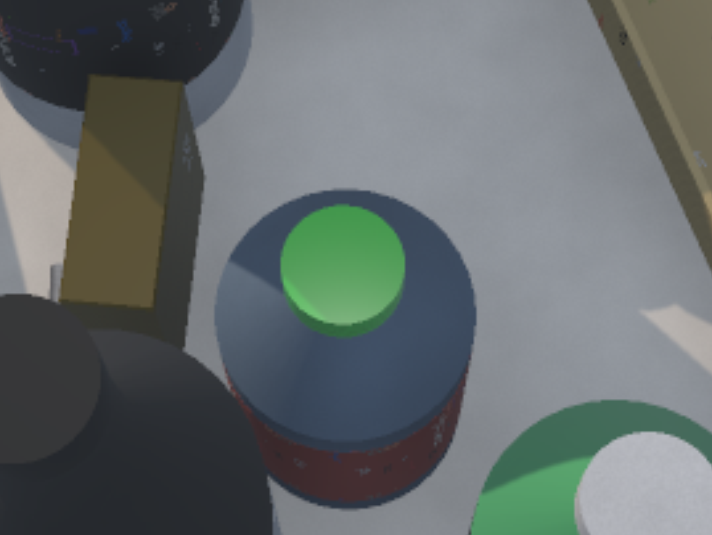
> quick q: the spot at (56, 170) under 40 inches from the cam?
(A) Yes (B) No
A
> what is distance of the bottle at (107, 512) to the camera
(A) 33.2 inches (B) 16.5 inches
B
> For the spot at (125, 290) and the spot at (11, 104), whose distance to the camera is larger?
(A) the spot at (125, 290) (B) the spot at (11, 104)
B
